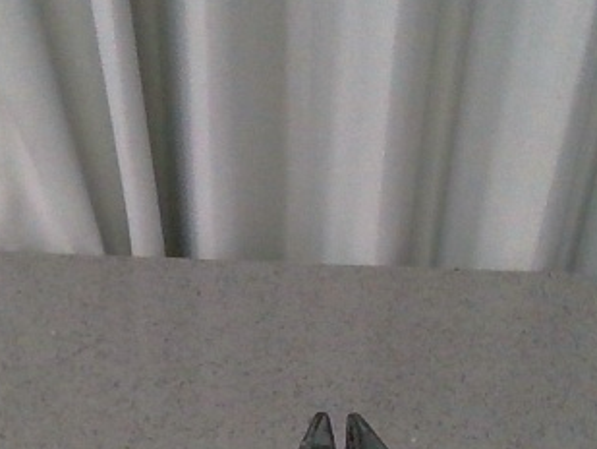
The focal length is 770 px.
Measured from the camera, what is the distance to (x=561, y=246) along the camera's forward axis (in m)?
0.679

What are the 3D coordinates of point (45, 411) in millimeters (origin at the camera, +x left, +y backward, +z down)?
(166, -489, 122)

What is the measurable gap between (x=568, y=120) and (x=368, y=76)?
15.7 centimetres

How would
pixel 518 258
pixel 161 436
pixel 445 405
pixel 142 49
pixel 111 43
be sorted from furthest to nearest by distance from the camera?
pixel 518 258 → pixel 142 49 → pixel 111 43 → pixel 445 405 → pixel 161 436

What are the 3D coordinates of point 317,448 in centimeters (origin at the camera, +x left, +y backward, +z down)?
(-0.2, -9.2, 2.7)

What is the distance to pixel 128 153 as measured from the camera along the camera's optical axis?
610mm

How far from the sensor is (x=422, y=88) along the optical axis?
0.604m

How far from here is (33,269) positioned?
0.634 metres

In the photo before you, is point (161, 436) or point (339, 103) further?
point (339, 103)

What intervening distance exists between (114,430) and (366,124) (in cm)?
30.0

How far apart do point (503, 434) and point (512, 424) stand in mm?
13

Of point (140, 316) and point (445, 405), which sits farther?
point (140, 316)

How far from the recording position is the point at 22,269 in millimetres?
634

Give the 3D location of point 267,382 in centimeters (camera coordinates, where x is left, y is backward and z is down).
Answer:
(2.1, -52.2, 10.8)

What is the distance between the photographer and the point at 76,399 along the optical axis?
0.499 metres

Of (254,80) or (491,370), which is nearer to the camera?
(491,370)

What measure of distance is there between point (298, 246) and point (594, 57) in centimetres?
28.0

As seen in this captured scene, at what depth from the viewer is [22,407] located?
0.492 metres

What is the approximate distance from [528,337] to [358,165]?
18.7 centimetres

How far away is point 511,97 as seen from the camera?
609mm

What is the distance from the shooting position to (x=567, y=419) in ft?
1.639

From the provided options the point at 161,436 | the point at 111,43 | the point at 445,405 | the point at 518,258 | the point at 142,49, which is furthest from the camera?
the point at 518,258

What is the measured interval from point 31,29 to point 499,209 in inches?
15.64
